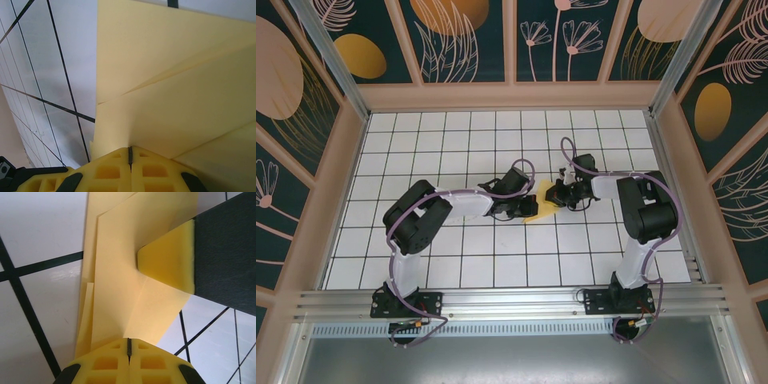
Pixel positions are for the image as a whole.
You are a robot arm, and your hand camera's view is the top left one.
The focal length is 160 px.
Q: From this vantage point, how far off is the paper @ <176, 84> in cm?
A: about 6.0 cm
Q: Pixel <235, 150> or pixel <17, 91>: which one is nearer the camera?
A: pixel <235, 150>
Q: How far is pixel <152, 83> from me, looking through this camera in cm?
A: about 6.8 cm
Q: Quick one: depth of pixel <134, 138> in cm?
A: about 8.8 cm
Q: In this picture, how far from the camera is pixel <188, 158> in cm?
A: about 6.7 cm
